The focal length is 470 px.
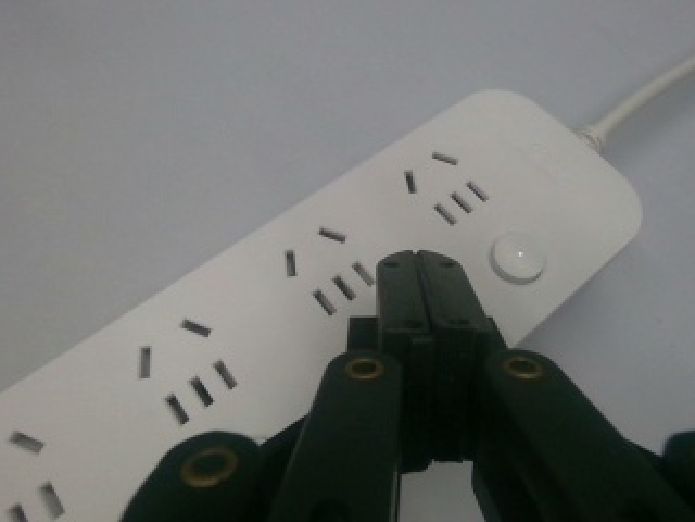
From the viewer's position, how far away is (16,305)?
152 mm

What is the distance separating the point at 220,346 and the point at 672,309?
0.145 metres

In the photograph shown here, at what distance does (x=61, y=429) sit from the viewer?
10.7 cm

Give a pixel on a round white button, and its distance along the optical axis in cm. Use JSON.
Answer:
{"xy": [517, 259], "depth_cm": 12.5}

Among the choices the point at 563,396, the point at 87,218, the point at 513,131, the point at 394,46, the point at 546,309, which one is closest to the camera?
the point at 563,396

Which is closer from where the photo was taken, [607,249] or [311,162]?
[607,249]

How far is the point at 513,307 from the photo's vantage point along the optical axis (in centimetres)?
12.1

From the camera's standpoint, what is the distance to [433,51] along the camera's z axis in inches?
8.12

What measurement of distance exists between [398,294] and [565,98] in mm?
158

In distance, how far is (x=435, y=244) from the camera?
0.129 m

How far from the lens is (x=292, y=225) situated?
0.430 feet

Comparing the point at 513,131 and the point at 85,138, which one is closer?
the point at 513,131

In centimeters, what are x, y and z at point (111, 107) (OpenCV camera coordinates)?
(-9.3, -6.1, 18.9)

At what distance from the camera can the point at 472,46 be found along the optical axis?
207mm

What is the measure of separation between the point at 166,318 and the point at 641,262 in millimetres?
155

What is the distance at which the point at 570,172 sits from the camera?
0.139 metres

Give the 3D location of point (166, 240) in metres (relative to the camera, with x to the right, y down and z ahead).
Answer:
(-0.062, -0.007, 0.163)

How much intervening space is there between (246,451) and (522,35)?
8.59 inches
